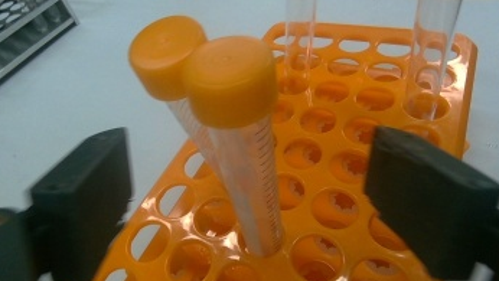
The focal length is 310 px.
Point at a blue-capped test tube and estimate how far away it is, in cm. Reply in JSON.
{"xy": [420, 92], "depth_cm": 14.4}
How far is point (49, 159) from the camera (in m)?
0.260
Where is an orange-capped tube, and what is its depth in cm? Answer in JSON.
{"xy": [230, 68], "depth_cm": 6.4}
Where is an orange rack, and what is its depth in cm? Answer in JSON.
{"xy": [343, 274], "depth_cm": 11.2}
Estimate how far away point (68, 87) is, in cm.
32.3
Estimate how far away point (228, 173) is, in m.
0.089
